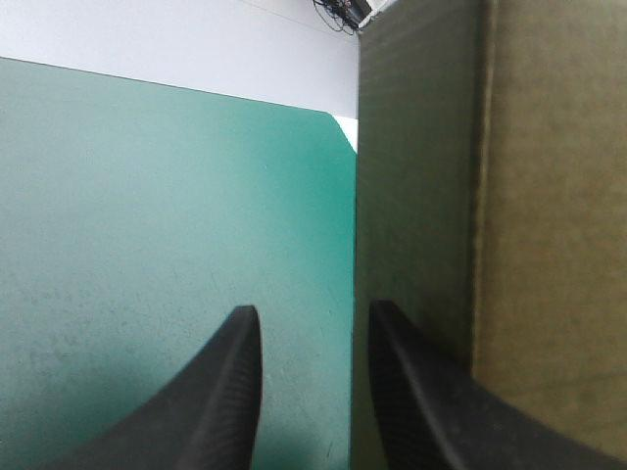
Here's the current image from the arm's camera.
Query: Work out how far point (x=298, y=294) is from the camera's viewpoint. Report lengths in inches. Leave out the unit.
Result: 24.8
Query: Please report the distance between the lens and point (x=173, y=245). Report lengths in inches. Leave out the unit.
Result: 21.0
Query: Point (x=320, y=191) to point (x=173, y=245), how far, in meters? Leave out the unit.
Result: 0.329
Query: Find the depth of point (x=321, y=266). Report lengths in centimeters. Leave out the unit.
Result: 69.4
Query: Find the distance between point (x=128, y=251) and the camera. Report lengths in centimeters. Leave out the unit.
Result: 49.2
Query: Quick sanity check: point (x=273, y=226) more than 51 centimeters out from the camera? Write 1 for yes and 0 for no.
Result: 1
